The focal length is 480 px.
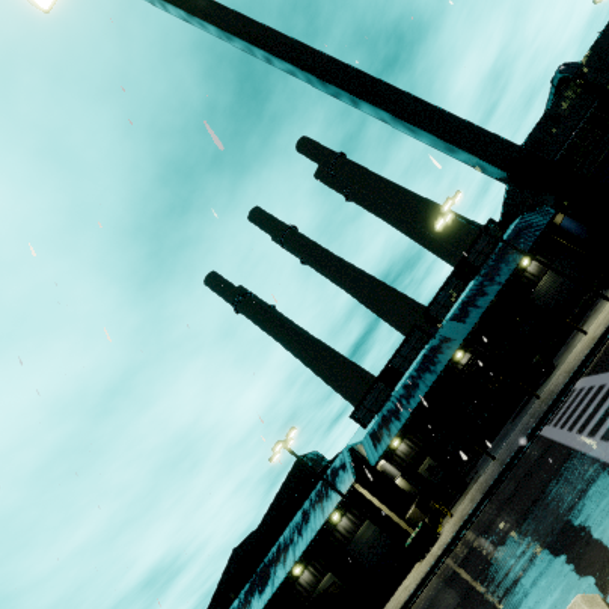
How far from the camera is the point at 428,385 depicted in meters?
35.6

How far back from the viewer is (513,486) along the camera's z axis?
17568 mm

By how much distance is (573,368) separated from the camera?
21.1 m

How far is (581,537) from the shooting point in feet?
29.0

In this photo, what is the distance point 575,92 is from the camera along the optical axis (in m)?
34.8

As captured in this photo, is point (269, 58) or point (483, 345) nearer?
point (269, 58)

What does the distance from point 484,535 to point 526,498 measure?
2.85 m

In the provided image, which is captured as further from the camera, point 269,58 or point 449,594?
point 449,594

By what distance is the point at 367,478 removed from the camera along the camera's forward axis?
35291 millimetres

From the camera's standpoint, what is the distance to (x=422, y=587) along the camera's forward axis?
66.5 feet

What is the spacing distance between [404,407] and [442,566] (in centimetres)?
1769

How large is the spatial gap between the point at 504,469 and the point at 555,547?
448 inches

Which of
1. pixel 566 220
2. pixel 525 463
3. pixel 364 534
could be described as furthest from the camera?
pixel 566 220

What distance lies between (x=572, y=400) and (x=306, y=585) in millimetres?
26251

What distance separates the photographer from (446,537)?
72.0 ft

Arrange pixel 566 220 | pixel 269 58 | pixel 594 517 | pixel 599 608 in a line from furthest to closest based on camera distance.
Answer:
pixel 566 220 → pixel 594 517 → pixel 269 58 → pixel 599 608

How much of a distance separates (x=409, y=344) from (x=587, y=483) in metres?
35.0

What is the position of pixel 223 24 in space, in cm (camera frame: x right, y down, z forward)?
(-61, -212, 380)

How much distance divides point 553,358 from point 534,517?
23.6 metres

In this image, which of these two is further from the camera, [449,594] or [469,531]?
[469,531]

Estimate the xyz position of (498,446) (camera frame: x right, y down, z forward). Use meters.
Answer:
(11.68, 8.62, 28.40)

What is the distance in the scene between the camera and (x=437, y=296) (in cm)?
4519

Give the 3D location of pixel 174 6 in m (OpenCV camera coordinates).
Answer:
(-1.04, -2.37, 4.01)
